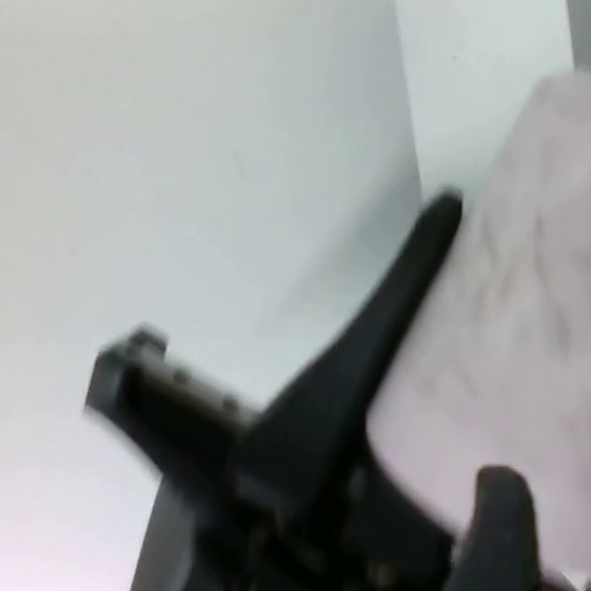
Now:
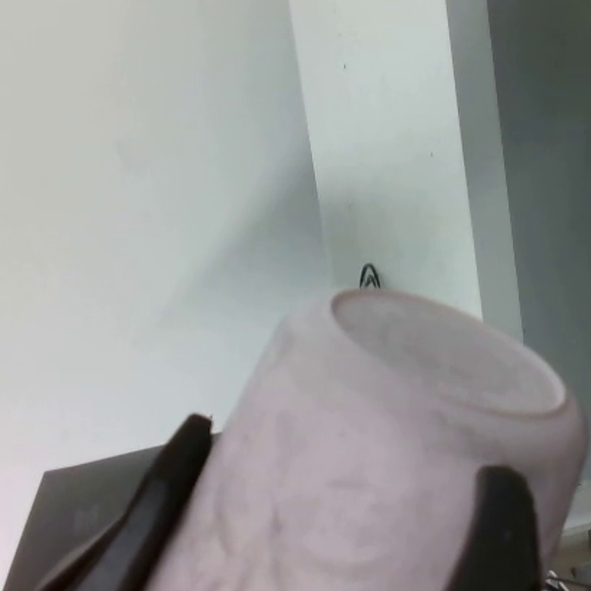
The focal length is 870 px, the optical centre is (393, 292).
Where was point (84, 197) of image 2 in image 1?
[202, 196]
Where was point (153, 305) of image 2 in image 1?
[264, 299]
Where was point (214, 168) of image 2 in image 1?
[321, 168]
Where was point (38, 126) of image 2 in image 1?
[161, 130]
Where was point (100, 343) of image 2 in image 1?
[215, 334]
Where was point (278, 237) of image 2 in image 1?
[381, 235]
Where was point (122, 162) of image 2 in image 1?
[236, 163]
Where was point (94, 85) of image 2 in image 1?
[212, 91]
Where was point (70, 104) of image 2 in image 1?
[190, 109]
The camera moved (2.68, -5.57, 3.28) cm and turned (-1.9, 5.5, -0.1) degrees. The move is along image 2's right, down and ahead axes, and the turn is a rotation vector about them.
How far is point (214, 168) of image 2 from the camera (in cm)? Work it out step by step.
In image 1: (321, 168)
Lens distortion: small
Without the rotation = (321, 168) rotated by (1.9, -5.5, 0.1) degrees = (236, 136)
Parallax in y = 136 − 168 = -32 px
Pixels from centre = 136 − 292 = -156 px
Depth = (focal length × move down − pixels from centre × move ahead) / parallax = (870 × (-5.57) − (-156) × 3.28) / (-32) = (-4845.9 − (-511.68)) / (-32) = -4334.22 / (-32) = 135.4 cm
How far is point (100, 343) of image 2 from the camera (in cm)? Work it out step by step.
In image 1: (215, 334)
Lens distortion: small
Without the rotation = (215, 334) rotated by (1.9, -5.5, 0.1) degrees = (126, 305)
Parallax in y = 305 − 343 = -38 px
Pixels from centre = 305 − 292 = 13 px
Depth = (focal length × move down − pixels from centre × move ahead) / parallax = (870 × (-5.57) − 13 × 3.28) / (-38) = (-4845.9 − 42.64) / (-38) = -4888.54 / (-38) = 128.6 cm
